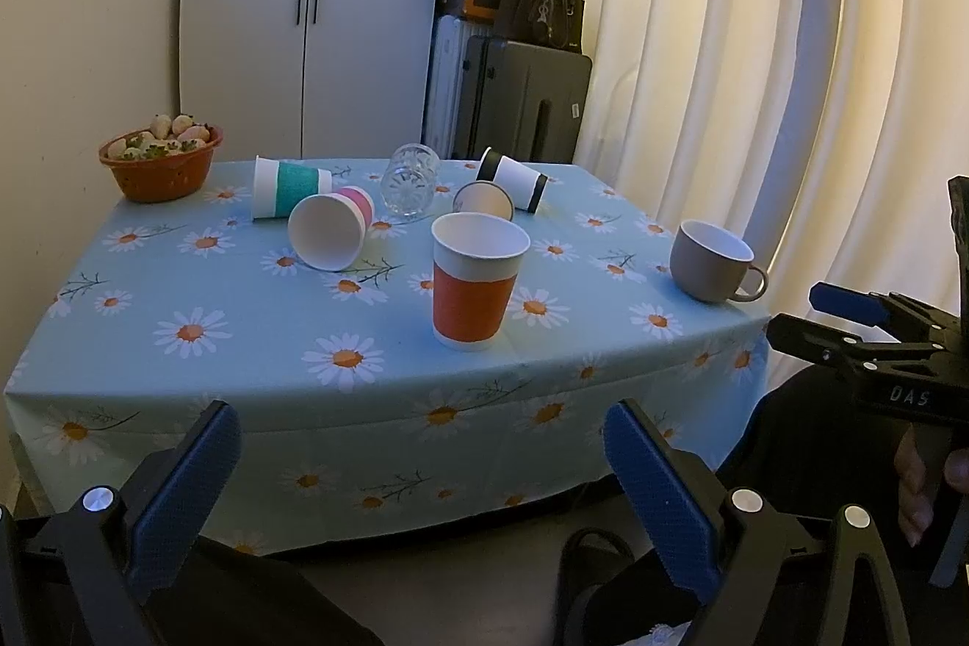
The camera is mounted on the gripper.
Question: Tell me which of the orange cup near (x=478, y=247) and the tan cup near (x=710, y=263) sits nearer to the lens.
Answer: The orange cup sits closer.

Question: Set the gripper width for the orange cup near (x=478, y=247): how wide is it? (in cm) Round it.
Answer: roughly 6 cm

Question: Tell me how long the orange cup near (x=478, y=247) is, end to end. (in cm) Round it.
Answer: Probably 11 cm.

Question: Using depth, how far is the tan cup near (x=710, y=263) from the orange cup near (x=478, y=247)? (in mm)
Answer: ~282 mm

